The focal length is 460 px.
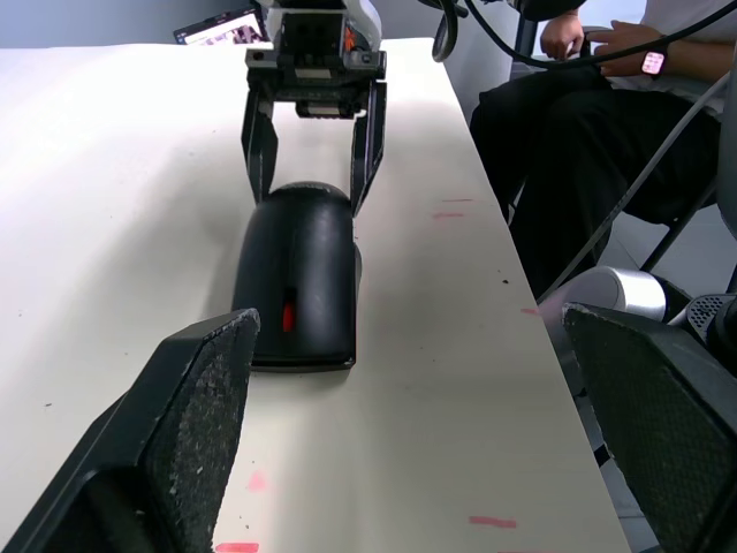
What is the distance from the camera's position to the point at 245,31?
1.04 metres

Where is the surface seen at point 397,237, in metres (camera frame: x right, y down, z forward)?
(0.017, -0.024, 0.285)

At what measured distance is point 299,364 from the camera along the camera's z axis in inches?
7.57

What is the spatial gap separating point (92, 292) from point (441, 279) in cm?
20.1

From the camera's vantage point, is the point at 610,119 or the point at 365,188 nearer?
the point at 365,188

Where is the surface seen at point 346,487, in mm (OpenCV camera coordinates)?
(-9, 78, 165)

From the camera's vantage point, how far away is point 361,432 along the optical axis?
7.19 inches

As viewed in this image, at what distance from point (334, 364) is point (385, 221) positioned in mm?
129

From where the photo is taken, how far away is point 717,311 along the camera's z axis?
13.31 inches

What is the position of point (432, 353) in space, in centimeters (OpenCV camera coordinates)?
(2.9, 3.6, 21.3)

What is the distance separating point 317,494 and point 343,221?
13.3 centimetres

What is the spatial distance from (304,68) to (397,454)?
19.3cm

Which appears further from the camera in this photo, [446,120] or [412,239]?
[446,120]

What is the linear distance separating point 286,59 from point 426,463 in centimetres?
20.3

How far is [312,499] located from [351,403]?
0.139ft

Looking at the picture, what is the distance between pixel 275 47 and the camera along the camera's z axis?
9.31 inches

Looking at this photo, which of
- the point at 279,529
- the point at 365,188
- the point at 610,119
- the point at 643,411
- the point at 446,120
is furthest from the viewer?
the point at 610,119

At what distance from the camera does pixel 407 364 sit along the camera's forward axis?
20.8 cm

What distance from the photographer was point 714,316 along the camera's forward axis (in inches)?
13.37

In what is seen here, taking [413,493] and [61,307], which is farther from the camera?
[61,307]

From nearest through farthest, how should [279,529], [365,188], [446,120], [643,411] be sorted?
[643,411] < [279,529] < [365,188] < [446,120]

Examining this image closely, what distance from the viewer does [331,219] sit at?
235 millimetres

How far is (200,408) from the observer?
70 mm
